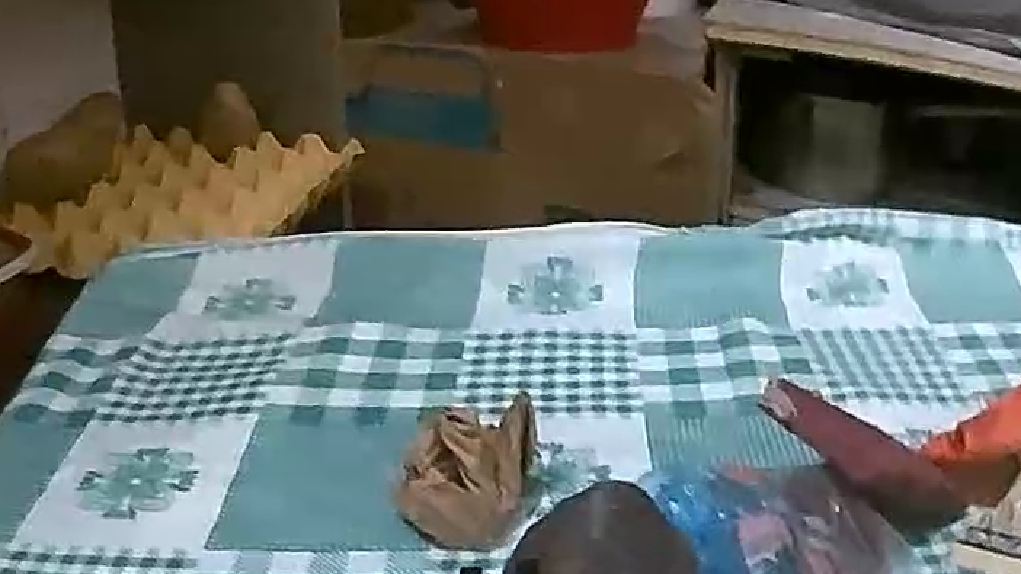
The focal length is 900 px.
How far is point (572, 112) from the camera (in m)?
0.77
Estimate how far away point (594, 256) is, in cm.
47.1
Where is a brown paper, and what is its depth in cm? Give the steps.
Position in the image: (460, 493)
Opposite edges: (407, 450), (526, 480)
Size in the image = √((526 − 407)² + (480 − 450)²) = 123 px
Real size ≈ 4.2 cm
Depth = focal length × real size / size in the image = 900 × 4.2 / 123 = 30.7 cm
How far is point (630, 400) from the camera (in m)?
0.38
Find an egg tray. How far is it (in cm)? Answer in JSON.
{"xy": [160, 192], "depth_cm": 72.3}
